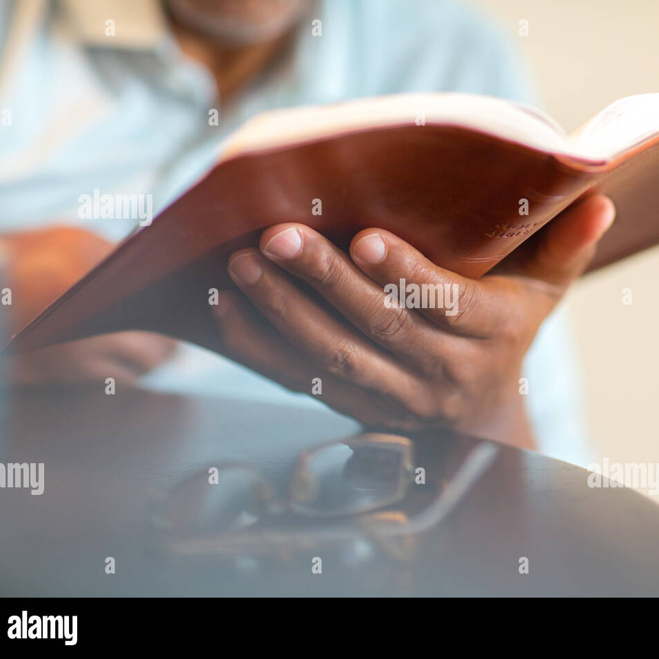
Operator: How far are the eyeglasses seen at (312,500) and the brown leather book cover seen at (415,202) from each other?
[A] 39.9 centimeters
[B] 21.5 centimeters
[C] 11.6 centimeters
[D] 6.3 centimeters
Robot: C
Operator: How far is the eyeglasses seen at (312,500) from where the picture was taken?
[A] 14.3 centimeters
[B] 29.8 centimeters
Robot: B
